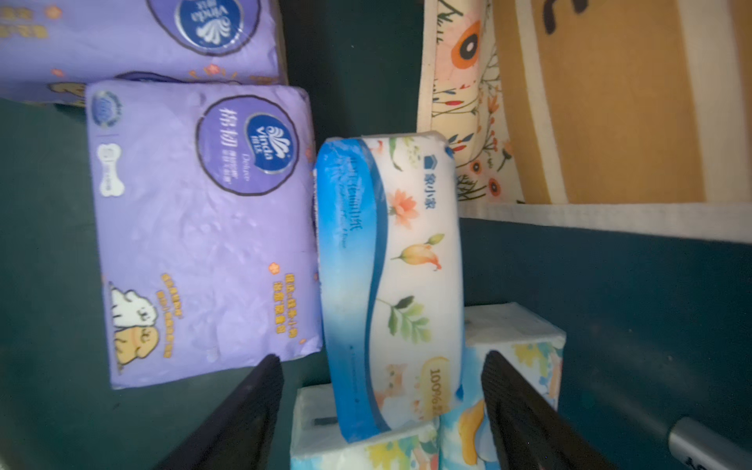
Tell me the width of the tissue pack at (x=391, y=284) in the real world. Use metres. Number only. 0.067
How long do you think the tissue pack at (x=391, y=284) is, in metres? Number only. 0.131
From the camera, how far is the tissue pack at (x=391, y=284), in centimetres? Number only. 11.9
